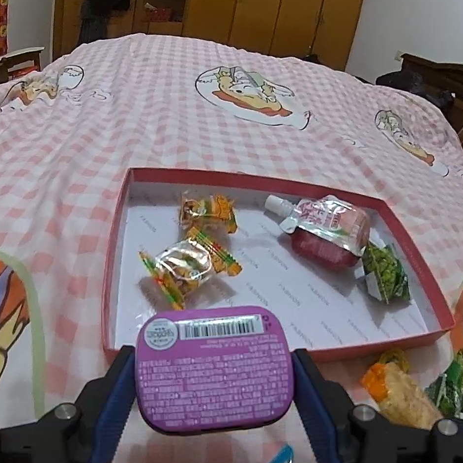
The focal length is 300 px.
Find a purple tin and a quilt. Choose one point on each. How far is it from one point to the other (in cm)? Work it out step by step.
Purple tin: at (214, 372), depth: about 10.0 cm
Quilt: at (28, 175), depth: about 27.4 cm
Difference across the image: about 24.7 cm
Depth difference = 27.4 - 10.0 = 17.4 cm
Distance = sqrt(difference across the image^2 + depth difference^2) = sqrt(24.7^2 + 17.4^2) = 30.2 cm
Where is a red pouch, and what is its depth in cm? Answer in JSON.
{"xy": [328, 234], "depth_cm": 23.2}
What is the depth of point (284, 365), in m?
0.10
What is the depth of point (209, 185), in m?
0.27
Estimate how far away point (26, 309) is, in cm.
16.1
